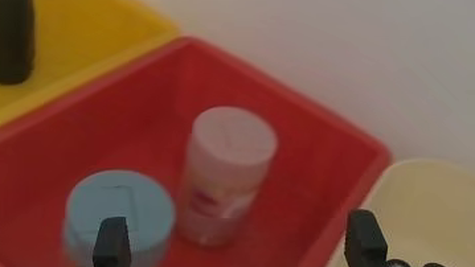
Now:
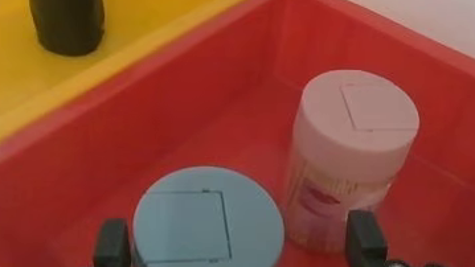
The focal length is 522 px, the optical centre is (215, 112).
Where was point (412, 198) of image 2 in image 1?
[274, 207]
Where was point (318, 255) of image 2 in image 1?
[202, 246]
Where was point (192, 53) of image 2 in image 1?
[112, 88]
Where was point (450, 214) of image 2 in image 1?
[301, 219]
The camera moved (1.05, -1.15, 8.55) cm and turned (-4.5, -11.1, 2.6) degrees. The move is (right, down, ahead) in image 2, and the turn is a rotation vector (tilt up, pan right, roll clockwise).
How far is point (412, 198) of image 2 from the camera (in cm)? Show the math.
Match in image 1: (274, 207)
Lens distortion: small
Corrected for the turn = (274, 207) rotated by (4.5, 11.1, -2.6) degrees = (382, 163)
Parallax in y = 163 - 198 = -35 px
Pixels from centre = 163 - 112 = 51 px
Depth = (focal length * move down - pixels from centre * move ahead) / parallax = (522 * (-1.15) - 51 * 8.55) / (-35) = (-600.3 - 436.05) / (-35) = -1036.35 / (-35) = 29.6 cm
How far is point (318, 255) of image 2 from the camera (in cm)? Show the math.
Match in image 1: (202, 246)
Lens distortion: small
Corrected for the turn = (202, 246) rotated by (4.5, 11.1, -2.6) degrees = (309, 203)
Parallax in y = 203 - 255 = -52 px
Pixels from centre = 203 - 112 = 91 px
Depth = (focal length * move down - pixels from centre * move ahead) / parallax = (522 * (-1.15) - 91 * 8.55) / (-52) = (-600.3 - 778.05) / (-52) = -1378.35 / (-52) = 26.5 cm
